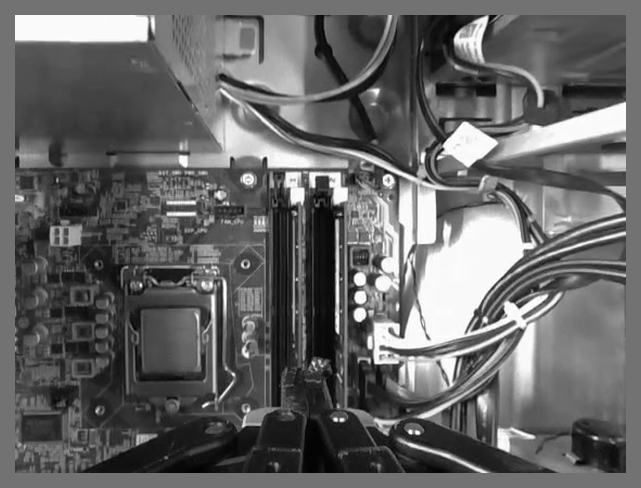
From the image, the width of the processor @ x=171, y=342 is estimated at 29 millimetres.
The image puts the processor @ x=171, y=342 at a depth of 215 millimetres.
